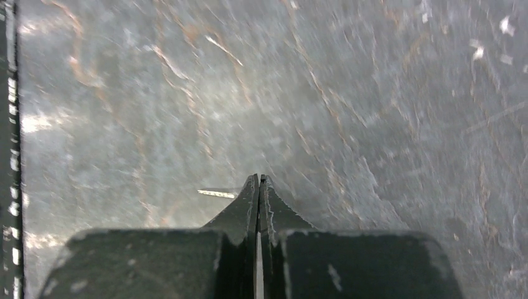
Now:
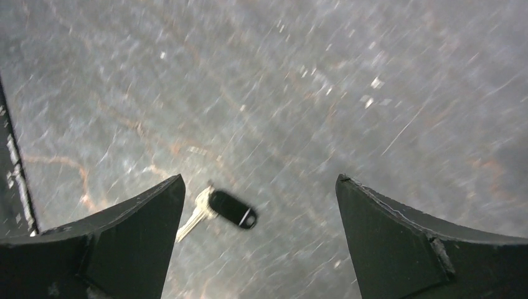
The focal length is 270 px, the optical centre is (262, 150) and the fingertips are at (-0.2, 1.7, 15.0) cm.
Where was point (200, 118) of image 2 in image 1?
[233, 3]
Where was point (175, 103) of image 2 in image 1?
out of view
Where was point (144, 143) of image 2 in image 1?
[153, 14]
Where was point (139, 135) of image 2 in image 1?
[152, 1]
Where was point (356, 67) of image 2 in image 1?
out of view
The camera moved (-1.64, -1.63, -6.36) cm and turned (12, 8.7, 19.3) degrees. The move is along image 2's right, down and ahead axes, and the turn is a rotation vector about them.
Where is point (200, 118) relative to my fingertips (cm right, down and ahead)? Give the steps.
Match in image 1: (233, 3)
Lens distortion: small
Without the rotation = (233, 3) rotated by (-12, -8.7, -19.3) degrees = (159, 88)
Parallax in x = 159 - 200 = -41 px
Pixels from centre = 159 - 262 = -103 px
Depth = (focal length * move right - pixels from centre * move ahead) / parallax = (270 * (-1.64) - (-103) * (-6.36)) / (-41) = (-442.8 - 655.08) / (-41) = -1097.88 / (-41) = 26.8 cm
Right of the camera = (x - centre x) * depth / focal length = (200 - 262) * 26.8 / 270 = -6.2 cm
Down from the camera = (y - centre y) * depth / focal length = (118 - 150) * 26.8 / 270 = -3.2 cm
From the fingertips = (right, down, depth) - fingertips = (-6.2, -3.2, 26.8) - (-0.2, 1.7, 15.0) = (-6.0, -4.9, 11.8) cm
Between the fingers? no
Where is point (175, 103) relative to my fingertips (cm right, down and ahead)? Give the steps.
Match in image 1: out of view, so can't triangulate
Depth ~ 27.0 cm
Right of the camera = (x - centre x) * depth / focal length = (175 - 262) * 27.0 / 270 = -8.7 cm
Down from the camera = (y - centre y) * depth / focal length = (103 - 150) * 27.0 / 270 = -4.7 cm
From the fingertips = (right, down, depth) - fingertips = (-8.7, -4.7, 27.0) - (-0.2, 1.7, 15.0) = (-8.5, -6.4, 12.0) cm
Between the fingers? no
